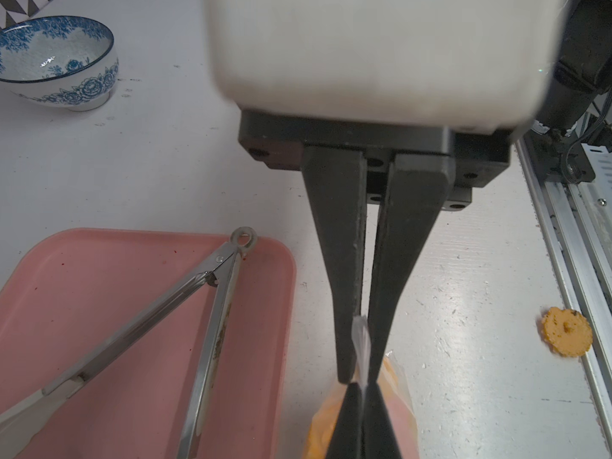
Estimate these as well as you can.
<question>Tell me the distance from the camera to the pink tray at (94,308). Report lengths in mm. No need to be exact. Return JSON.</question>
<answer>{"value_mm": 229}</answer>
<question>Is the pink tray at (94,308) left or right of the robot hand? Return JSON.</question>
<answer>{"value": "left"}</answer>
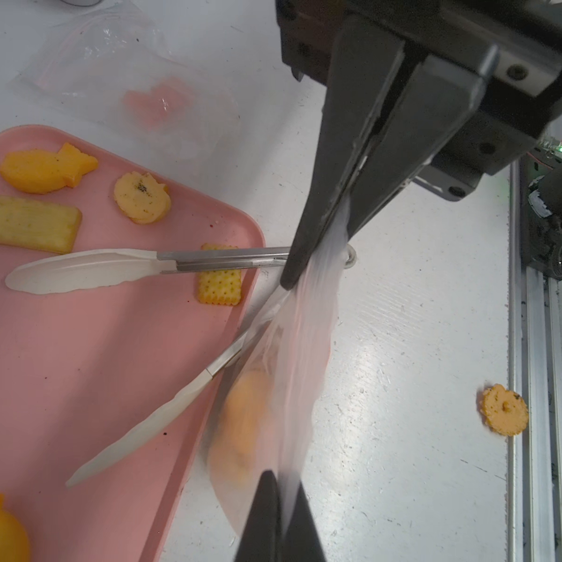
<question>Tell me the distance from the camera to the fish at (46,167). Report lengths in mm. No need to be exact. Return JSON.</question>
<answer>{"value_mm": 241}</answer>
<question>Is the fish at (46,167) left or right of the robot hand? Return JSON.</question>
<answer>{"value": "left"}</answer>
